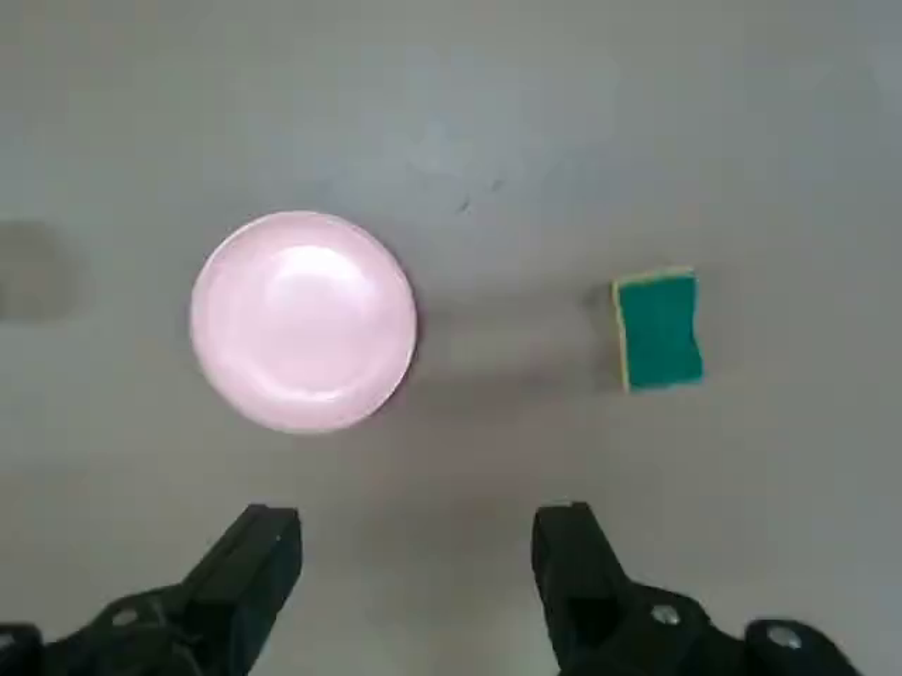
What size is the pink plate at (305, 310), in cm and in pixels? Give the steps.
Physical size ≈ 20.0 cm
Edge pixels: (190, 321), (415, 321)
Size in pixels = 415 - 190 = 225 px
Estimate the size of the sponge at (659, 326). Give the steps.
Physical size ≈ 10.3 cm
Edge pixels: (653, 273), (666, 386)
Size in pixels = √((666 - 653)² + (386 - 273)²) = 114 px
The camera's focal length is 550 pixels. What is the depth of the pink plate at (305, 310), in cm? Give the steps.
Distance from the camera = focal length × physical size / size in pixels = 550 × 20.0 / 225 = 48.9 cm
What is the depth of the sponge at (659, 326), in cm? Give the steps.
Distance from the camera = focal length × physical size / size in pixels = 550 × 10.3 / 114 = 49.7 cm
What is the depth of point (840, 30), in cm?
45.0
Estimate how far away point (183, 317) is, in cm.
50.8
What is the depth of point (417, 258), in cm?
49.4
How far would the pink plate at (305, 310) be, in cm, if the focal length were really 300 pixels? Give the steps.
Distance from the camera = focal length × physical size / size in pixels = 300 × 20.0 / 225 = 26.7 cm
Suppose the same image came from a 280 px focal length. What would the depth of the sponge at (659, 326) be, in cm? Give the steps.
Distance from the camera = focal length × physical size / size in pixels = 280 × 10.3 / 114 = 25.3 cm
